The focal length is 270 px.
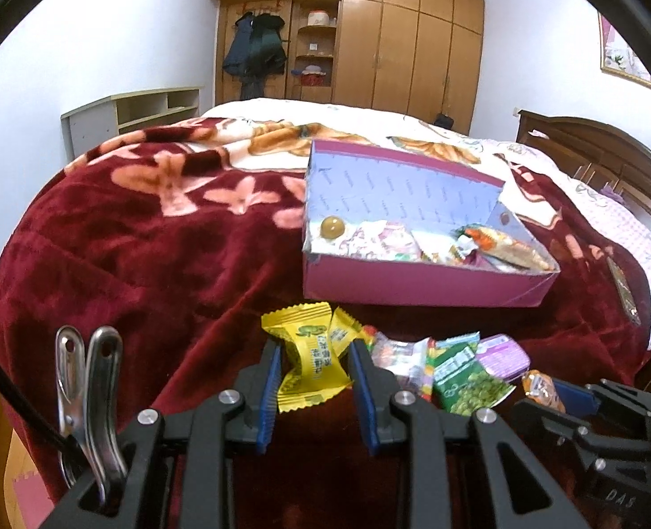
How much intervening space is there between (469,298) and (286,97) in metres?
3.334

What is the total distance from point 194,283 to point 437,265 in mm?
198

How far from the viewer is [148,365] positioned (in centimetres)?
15.1

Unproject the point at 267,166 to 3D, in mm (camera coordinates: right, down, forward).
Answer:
(-102, -176, 459)

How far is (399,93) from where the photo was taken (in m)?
2.387

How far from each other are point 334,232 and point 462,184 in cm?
19.6

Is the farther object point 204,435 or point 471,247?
point 471,247

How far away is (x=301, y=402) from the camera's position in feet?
0.345

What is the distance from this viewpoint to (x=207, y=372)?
15.8cm

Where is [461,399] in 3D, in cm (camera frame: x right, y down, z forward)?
(9.4, 9.0, 15.2)

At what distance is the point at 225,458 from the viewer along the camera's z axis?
0.053m

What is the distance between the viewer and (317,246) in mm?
273

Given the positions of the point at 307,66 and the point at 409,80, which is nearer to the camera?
the point at 409,80

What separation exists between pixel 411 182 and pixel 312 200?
0.421ft

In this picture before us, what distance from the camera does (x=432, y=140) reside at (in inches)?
31.37

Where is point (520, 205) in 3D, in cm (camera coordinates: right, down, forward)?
(47.9, -15.0, 53.5)

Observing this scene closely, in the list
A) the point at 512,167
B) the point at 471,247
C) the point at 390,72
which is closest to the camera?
the point at 471,247

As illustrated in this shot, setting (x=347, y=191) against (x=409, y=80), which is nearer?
(x=347, y=191)

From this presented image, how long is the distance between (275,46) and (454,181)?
124.70 inches

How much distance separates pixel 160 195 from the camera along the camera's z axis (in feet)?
0.978

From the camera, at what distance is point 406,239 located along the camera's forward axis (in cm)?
23.8

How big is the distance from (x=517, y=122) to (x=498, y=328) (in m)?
2.560

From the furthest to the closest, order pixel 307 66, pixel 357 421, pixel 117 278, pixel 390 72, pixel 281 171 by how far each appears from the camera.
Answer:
1. pixel 307 66
2. pixel 390 72
3. pixel 281 171
4. pixel 117 278
5. pixel 357 421
